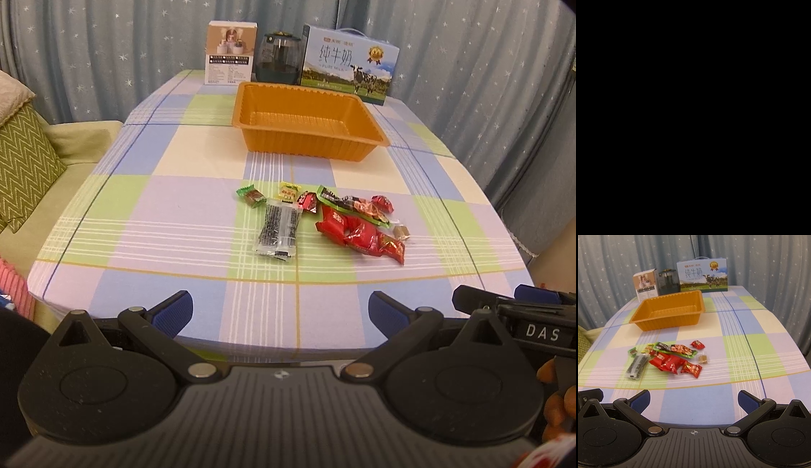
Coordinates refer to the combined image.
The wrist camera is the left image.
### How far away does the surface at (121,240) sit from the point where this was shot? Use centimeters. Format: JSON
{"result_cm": 29.7}

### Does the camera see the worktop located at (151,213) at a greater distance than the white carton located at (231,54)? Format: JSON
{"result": false}

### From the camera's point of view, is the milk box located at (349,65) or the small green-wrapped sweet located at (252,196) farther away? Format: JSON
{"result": "milk box"}

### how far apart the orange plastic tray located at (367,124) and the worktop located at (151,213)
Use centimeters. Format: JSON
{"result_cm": 43.0}

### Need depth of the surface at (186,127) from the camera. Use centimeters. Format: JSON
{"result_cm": 49.8}

